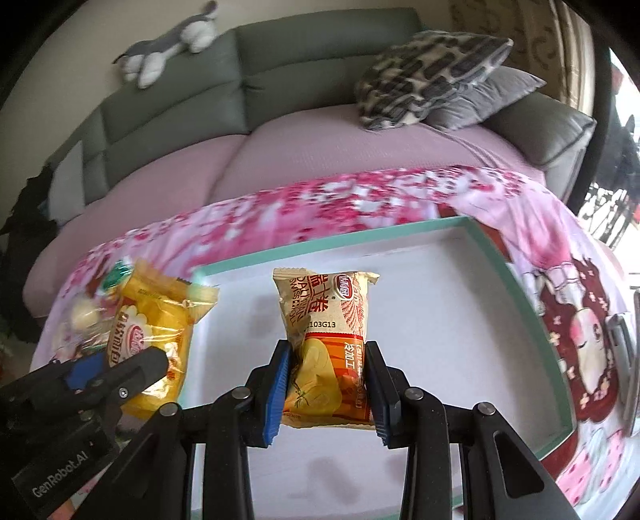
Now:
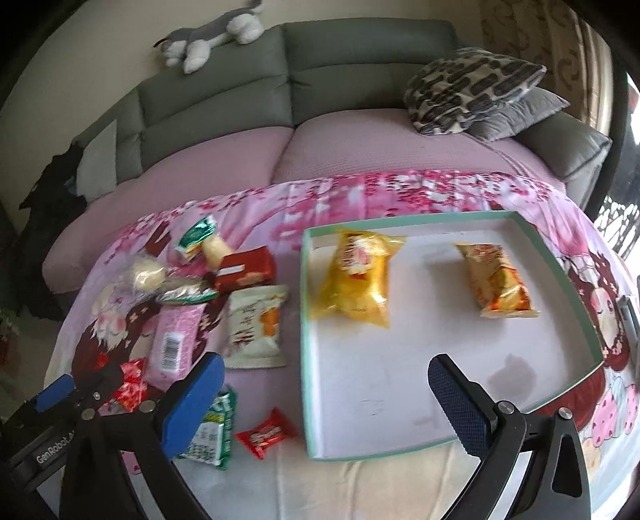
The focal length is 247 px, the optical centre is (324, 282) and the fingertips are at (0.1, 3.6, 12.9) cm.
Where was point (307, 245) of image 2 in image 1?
[197, 286]
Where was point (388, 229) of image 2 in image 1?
[292, 258]
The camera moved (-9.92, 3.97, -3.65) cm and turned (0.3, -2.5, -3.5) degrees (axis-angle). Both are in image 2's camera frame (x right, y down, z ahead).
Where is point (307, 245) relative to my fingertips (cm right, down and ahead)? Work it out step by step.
Match in image 1: (197, 286)
Lens distortion: too large to triangulate
Estimated depth ≈ 26.5 cm
Right of the camera = (x - centre x) × depth / focal length = (307 - 324) × 26.5 / 247 = -1.8 cm
Down from the camera = (y - centre y) × depth / focal length = (245 - 282) × 26.5 / 247 = -4.0 cm
From the fingertips = (right, down, depth) - fingertips = (-1.8, -4.0, 26.5) - (0.1, 3.6, 12.9) = (-1.9, -7.6, 13.6) cm
Between the fingers? no
